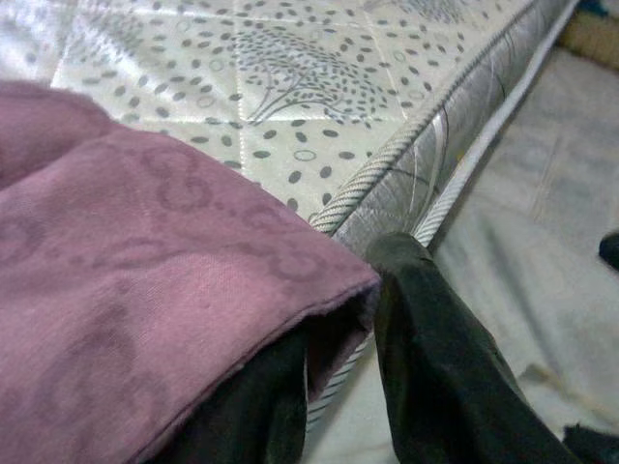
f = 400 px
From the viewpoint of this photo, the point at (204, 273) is 6.8 cm away.
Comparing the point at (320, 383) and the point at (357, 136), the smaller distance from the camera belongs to the point at (320, 383).
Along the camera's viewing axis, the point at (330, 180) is 20.1 cm out.
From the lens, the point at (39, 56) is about 21.8 cm away.
